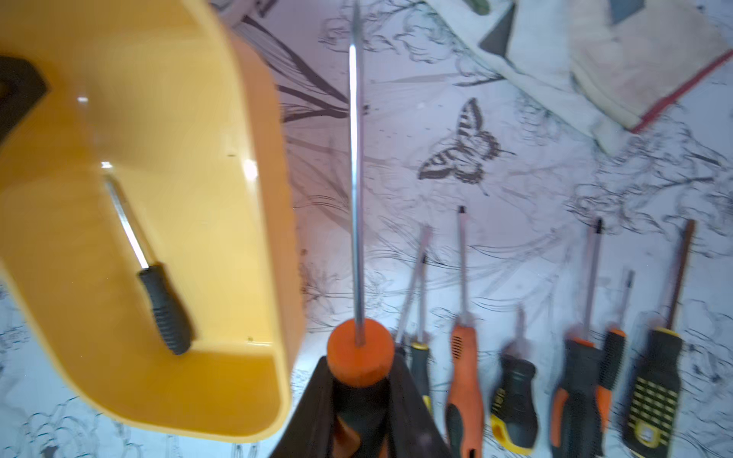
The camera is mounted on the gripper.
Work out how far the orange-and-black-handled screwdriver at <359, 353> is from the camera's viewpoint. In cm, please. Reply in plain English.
From the lens, the orange-and-black-handled screwdriver at <359, 353> is about 8 centimetres away.
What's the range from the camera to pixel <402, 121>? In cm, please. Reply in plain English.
The camera is separated from pixel <402, 121> by 25 centimetres.
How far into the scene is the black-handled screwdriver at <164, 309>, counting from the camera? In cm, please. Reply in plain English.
The black-handled screwdriver at <164, 309> sits 21 centimetres from the camera.
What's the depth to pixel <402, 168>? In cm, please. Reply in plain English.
By my estimate, pixel <402, 168> is 25 centimetres from the camera.
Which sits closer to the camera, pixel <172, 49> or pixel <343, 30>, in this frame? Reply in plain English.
Between pixel <172, 49> and pixel <343, 30>, the lens is nearest to pixel <172, 49>.
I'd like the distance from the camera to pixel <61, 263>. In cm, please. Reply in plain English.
The camera sees pixel <61, 263> at a depth of 18 centimetres.
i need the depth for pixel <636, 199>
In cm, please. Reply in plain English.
From the lens, pixel <636, 199> is about 24 centimetres away.
